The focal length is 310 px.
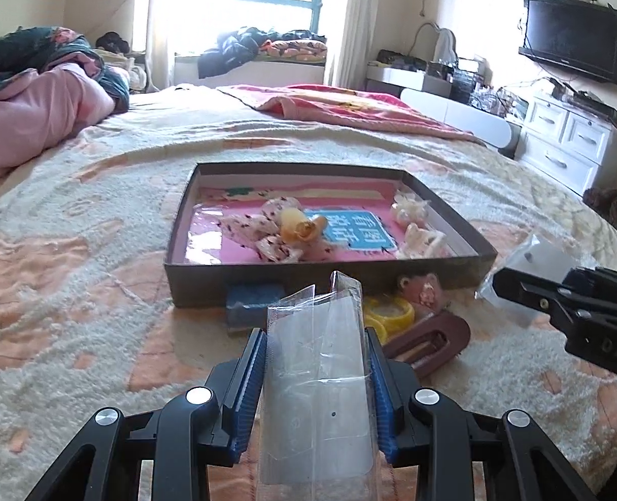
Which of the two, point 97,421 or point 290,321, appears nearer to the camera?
point 97,421

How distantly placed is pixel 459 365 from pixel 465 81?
250.7 centimetres

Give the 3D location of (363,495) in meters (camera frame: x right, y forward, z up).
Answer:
(0.017, 0.073, -0.075)

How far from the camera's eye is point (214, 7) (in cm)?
234.2

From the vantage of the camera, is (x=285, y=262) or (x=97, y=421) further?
(x=285, y=262)

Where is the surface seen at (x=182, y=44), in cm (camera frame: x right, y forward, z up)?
(-118.8, 232.6, 197.1)

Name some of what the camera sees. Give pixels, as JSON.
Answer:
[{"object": "clear sleeve", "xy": [319, 411]}]

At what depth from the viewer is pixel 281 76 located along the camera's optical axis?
2.556 metres

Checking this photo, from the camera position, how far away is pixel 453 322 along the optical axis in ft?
0.663

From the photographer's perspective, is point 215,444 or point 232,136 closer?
point 215,444

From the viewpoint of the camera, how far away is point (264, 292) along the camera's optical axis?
0.213 m

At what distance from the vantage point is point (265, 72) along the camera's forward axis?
2.491m

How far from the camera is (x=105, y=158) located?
1.572 feet

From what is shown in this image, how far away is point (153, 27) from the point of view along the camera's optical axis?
1.799m

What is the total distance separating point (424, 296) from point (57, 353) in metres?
0.277

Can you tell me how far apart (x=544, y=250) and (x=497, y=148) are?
1.761m

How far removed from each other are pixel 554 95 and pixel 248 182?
78.87 inches

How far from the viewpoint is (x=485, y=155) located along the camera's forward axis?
82.7 cm
